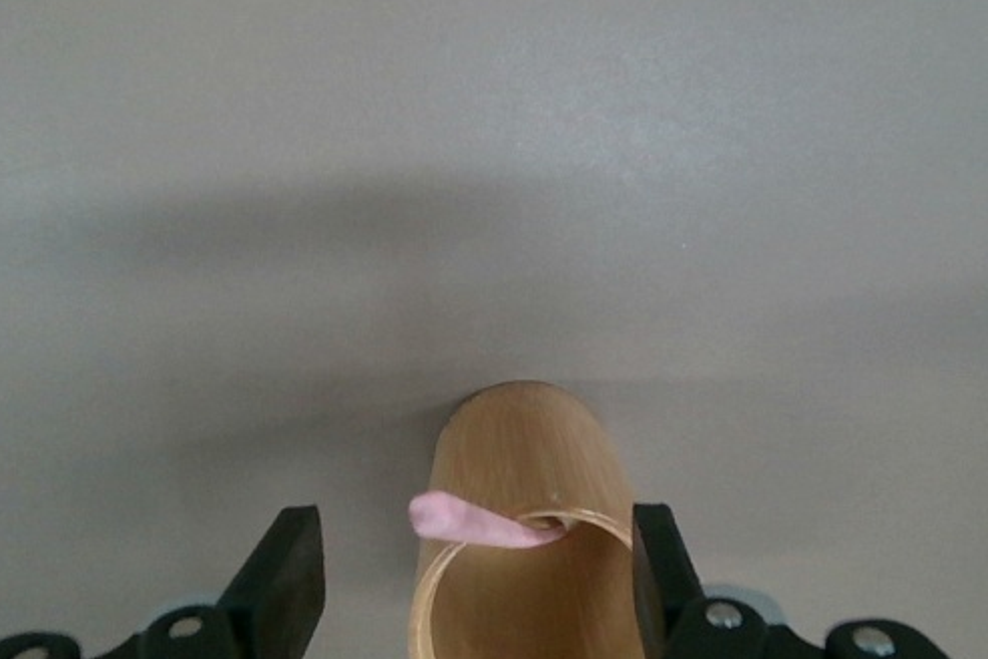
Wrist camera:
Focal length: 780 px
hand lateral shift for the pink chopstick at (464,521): 0.7 centimetres left
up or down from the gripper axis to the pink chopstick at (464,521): down
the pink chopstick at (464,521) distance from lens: 23.5 centimetres
